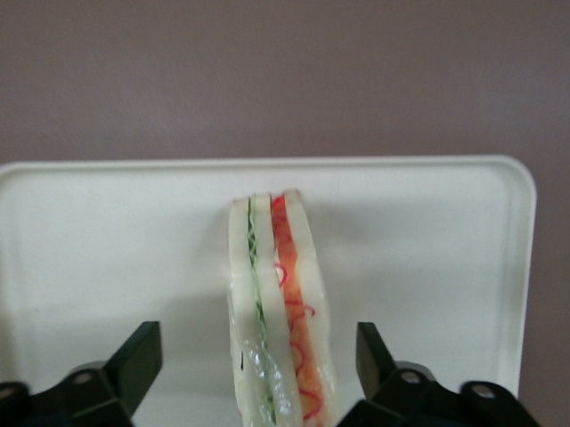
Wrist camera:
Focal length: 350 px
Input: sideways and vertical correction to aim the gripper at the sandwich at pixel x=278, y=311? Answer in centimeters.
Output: 0.8 to the right / 0.2 up
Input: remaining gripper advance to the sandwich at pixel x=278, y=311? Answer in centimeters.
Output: 1.5
